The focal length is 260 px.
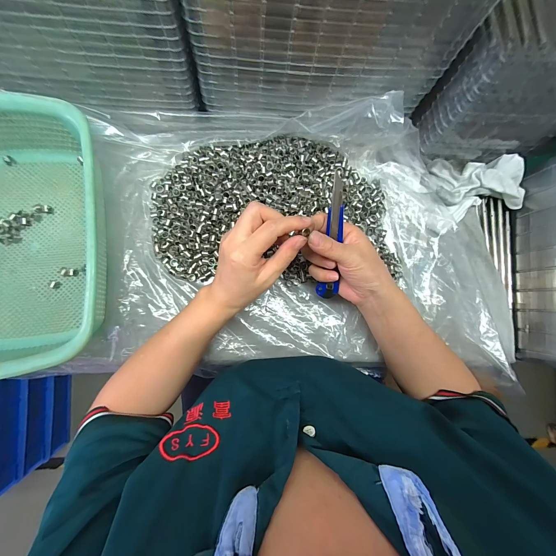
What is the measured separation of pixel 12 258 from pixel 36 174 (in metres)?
0.117

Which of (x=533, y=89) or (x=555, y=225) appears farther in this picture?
(x=555, y=225)

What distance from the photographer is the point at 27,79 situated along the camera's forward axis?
0.931ft

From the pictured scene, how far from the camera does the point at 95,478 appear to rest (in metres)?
0.214

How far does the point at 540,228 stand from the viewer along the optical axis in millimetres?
363

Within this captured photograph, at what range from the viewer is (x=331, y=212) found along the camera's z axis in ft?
0.866

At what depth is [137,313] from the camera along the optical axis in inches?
13.30

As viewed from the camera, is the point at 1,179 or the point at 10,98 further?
the point at 1,179

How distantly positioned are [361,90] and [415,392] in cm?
37.6

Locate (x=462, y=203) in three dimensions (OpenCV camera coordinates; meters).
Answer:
(0.274, -0.110, 0.382)

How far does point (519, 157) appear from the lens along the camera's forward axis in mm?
358

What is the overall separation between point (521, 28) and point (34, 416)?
1.376 meters

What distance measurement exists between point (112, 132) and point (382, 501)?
45.8cm

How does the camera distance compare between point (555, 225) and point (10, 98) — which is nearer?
point (10, 98)

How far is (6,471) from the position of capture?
2.394 ft

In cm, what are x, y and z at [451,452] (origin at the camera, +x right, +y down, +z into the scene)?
(13.8, 13.8, 20.4)

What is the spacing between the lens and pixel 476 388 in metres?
0.316

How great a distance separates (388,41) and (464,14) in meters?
0.066

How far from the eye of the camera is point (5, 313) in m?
0.318

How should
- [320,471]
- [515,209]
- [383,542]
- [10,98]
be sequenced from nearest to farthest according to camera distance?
[383,542] → [320,471] → [10,98] → [515,209]

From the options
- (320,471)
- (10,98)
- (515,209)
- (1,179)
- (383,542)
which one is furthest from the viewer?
(515,209)

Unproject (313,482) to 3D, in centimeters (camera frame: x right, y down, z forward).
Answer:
(2.5, 14.6, 18.3)

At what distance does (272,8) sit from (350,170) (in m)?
0.213
